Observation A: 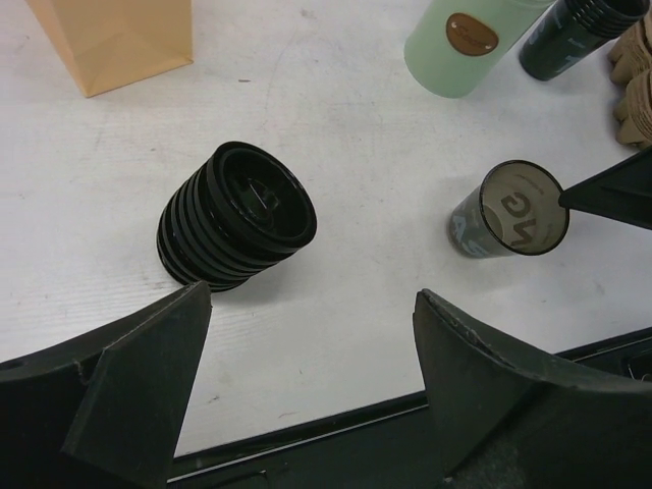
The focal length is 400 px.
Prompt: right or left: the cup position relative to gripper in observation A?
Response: Right

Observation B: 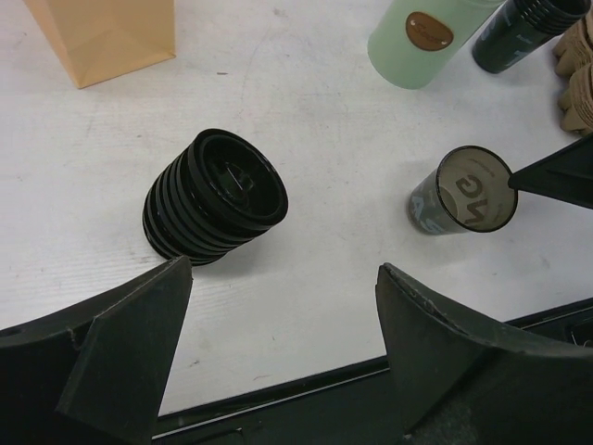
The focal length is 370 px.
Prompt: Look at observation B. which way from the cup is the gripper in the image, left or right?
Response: Left

